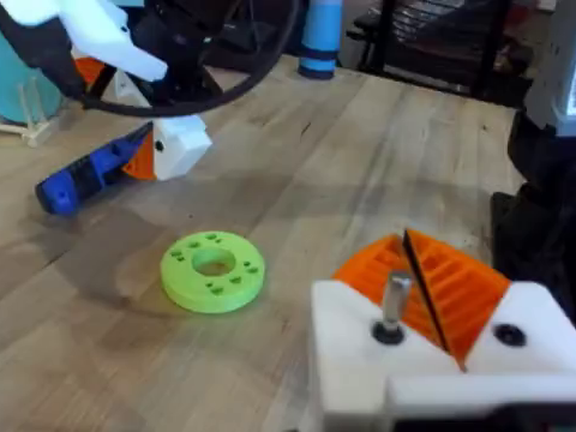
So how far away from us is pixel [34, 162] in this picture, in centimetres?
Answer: 51.0
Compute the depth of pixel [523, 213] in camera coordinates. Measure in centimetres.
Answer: 44.4
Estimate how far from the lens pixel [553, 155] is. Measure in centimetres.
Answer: 39.2
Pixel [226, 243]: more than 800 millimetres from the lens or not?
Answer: No
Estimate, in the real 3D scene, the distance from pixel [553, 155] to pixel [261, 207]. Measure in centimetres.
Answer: 29.2
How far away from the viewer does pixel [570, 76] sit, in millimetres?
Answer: 357
